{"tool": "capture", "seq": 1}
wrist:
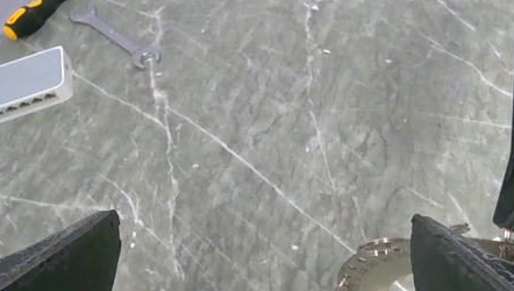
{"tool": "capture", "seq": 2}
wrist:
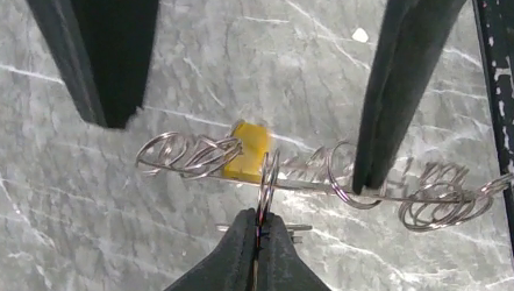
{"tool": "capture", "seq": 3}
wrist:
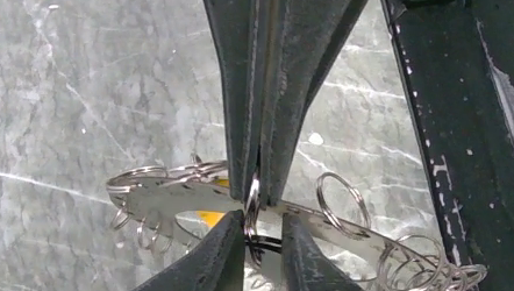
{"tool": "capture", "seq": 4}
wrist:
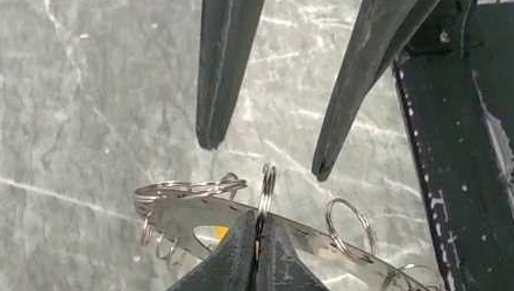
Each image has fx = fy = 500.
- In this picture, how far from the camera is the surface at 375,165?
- 40 cm
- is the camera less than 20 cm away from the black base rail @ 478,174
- No
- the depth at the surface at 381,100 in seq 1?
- 49 cm
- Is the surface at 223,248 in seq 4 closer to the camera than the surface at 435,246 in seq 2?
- Yes
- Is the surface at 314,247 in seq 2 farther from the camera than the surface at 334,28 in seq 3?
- Yes
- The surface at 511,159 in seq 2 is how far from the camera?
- 30 cm
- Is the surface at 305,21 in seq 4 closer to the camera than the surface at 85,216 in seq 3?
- No
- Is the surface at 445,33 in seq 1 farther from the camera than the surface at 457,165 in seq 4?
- Yes
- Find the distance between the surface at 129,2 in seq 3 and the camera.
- 45 cm
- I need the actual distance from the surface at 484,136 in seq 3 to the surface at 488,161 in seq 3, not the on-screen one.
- 2 cm
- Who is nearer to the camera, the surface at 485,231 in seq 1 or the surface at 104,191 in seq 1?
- The surface at 485,231 in seq 1
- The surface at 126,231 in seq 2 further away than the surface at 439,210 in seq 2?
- Yes
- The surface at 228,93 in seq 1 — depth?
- 53 cm
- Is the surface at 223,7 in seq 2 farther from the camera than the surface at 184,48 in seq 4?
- No
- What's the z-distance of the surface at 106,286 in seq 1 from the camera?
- 14 cm
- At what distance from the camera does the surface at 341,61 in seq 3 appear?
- 40 cm
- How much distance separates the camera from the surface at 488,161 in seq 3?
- 35 cm
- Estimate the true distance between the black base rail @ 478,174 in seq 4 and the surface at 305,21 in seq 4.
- 21 cm
